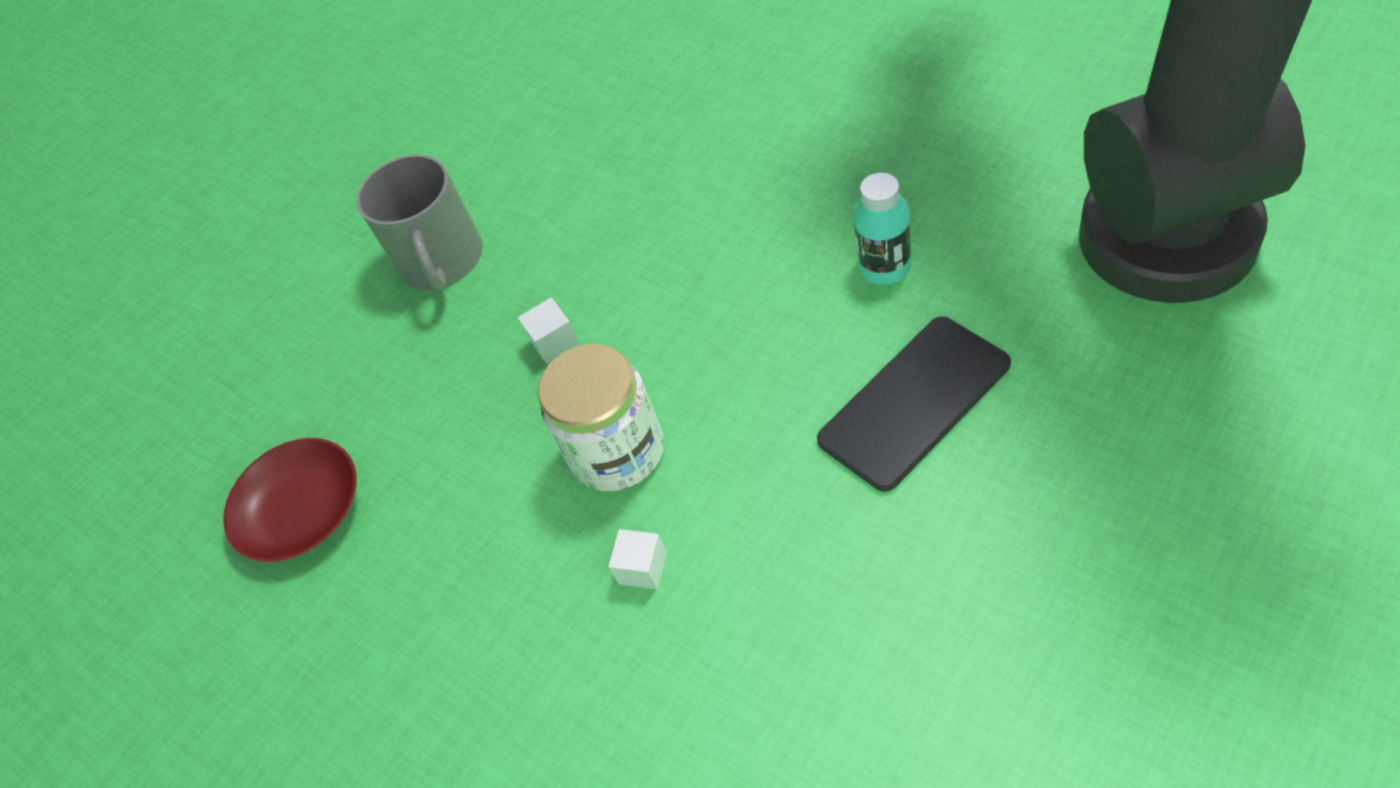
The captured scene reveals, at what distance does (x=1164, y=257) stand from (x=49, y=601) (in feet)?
3.133

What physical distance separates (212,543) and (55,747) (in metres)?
0.186

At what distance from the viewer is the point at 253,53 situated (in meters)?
1.308

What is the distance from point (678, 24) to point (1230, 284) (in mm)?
636

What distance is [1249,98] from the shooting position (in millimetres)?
727

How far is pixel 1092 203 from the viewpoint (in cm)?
90.2

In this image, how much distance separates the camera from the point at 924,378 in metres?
0.868

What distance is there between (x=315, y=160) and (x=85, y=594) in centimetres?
50.5

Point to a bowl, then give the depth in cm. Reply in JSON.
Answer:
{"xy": [290, 499], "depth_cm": 92.1}

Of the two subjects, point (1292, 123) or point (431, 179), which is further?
point (431, 179)

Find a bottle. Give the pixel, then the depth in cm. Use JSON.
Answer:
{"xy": [882, 230], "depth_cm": 88.4}

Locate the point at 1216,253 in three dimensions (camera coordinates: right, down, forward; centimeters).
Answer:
(40.4, -11.0, 85.2)

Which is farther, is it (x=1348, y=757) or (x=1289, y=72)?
(x=1289, y=72)

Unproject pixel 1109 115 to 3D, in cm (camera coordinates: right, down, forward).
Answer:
(30.3, -20.6, 80.7)

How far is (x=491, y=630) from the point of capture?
82.3cm

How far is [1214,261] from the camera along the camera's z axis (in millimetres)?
848

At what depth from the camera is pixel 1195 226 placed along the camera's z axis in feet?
2.753

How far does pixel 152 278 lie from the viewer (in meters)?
1.115

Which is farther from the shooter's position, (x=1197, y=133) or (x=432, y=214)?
(x=432, y=214)
